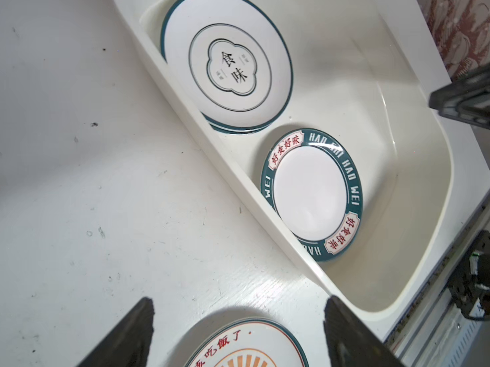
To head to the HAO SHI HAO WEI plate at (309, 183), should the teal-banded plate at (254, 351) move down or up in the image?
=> Up
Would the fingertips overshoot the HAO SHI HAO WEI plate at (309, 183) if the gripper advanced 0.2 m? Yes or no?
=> No
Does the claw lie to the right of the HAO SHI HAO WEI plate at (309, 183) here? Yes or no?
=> No
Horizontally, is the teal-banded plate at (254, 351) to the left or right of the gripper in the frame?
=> Right
